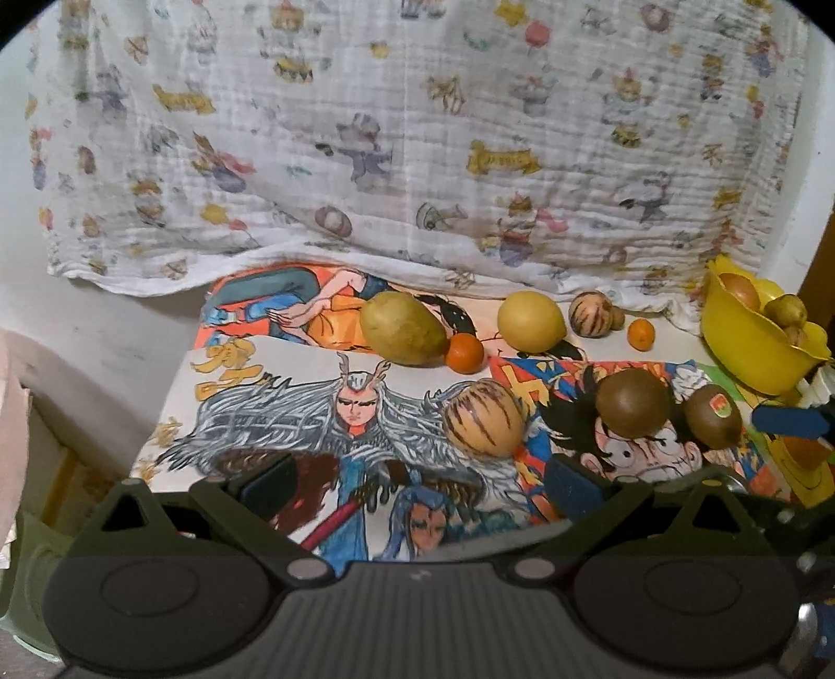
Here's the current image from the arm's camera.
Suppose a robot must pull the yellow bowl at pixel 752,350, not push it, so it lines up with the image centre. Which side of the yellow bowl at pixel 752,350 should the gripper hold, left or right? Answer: Left
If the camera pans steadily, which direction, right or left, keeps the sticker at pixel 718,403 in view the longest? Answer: Right
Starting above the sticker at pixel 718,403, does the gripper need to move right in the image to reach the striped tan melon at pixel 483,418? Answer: No
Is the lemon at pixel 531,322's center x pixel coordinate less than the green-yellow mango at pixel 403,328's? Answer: No
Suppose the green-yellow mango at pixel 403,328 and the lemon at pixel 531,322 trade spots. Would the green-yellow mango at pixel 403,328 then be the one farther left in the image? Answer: No
